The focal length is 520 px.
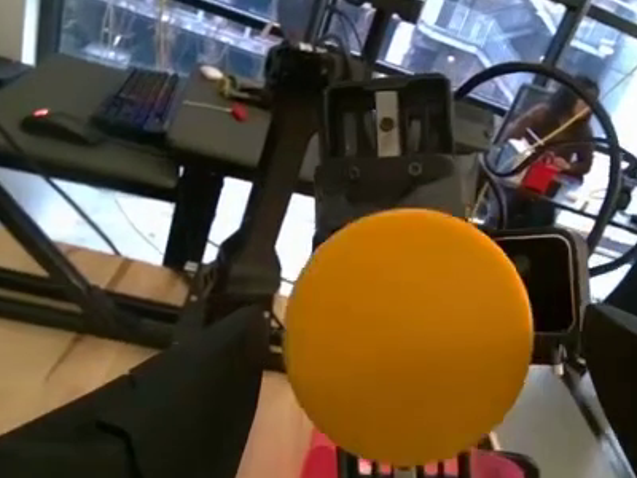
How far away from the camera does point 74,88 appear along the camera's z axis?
124.6cm

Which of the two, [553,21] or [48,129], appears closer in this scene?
[48,129]

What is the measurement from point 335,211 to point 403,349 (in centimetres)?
11.8

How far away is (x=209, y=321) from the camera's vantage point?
0.710 meters

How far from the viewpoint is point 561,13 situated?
10.965ft

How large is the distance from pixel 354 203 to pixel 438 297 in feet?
0.392

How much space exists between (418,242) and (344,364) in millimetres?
25

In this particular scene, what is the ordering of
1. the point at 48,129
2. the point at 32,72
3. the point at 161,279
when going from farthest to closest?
the point at 32,72, the point at 48,129, the point at 161,279

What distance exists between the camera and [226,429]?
8.8 cm

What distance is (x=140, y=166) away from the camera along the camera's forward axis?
3.326 ft

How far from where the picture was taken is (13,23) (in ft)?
10.635

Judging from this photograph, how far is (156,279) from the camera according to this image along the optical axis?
32.39 inches

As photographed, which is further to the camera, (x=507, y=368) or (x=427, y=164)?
(x=427, y=164)

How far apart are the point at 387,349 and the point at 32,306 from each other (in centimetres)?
70.5

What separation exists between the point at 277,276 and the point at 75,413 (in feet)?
1.926

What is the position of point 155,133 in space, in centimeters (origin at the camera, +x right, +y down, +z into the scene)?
(-32.7, -21.6, 109.2)

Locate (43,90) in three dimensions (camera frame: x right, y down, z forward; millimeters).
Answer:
(-587, -322, 1185)

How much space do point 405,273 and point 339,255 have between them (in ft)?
0.038

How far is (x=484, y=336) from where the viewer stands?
3.33 inches

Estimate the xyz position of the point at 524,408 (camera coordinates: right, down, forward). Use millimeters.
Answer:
(952, 784, 2267)

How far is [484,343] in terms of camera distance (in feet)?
0.277

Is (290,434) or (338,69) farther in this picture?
(290,434)

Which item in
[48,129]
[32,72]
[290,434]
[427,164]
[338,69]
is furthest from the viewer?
[32,72]
